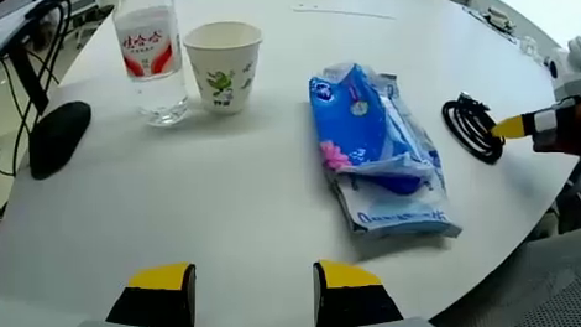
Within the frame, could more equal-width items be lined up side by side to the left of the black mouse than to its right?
no
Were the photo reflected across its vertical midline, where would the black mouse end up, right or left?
right
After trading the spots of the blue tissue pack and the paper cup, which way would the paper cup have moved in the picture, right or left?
right
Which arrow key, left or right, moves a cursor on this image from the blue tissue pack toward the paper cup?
left
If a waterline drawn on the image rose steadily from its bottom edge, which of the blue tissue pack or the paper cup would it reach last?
the paper cup
